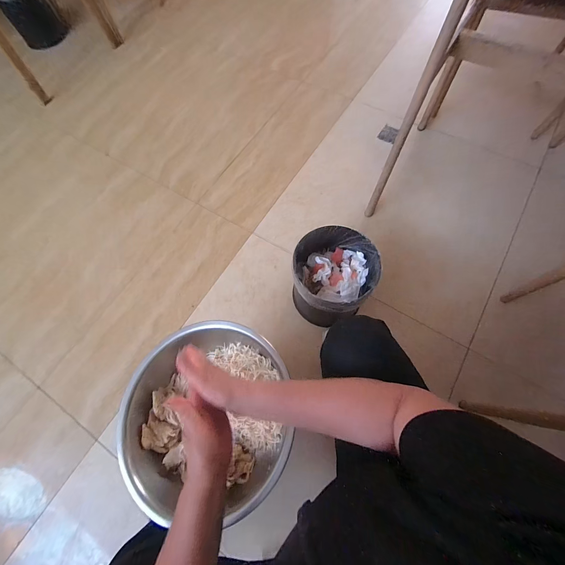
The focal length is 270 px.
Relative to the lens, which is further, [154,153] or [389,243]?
[154,153]

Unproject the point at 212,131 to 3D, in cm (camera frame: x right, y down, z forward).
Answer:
(-31.8, -68.5, 122.7)

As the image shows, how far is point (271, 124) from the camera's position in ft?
4.067

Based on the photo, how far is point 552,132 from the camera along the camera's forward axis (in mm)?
1096

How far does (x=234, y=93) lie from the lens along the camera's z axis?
1.332 m

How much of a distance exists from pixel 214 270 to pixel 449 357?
31.60 inches

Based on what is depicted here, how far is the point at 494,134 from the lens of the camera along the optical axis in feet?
4.052

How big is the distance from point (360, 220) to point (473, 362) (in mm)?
580

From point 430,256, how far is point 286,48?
1384mm

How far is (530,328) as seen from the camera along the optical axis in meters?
0.825

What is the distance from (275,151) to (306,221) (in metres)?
0.403

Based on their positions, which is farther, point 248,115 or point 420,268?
point 248,115

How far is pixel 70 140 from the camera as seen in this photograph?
1251 millimetres

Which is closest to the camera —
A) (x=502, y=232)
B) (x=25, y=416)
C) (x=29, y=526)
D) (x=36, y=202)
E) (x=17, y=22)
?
(x=29, y=526)

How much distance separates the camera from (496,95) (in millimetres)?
1163

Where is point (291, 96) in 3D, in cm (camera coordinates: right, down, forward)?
(4.4, -90.4, 131.5)

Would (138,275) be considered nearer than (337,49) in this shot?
Yes

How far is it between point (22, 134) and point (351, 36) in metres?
1.727

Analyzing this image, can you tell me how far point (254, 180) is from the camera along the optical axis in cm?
111.7

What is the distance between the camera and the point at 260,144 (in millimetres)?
1192

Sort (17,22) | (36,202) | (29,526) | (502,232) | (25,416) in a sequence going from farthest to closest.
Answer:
(17,22) > (36,202) > (502,232) > (25,416) > (29,526)

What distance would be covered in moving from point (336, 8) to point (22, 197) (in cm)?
198.0

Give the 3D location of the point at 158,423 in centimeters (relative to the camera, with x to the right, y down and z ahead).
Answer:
(-25.8, 29.3, 56.4)
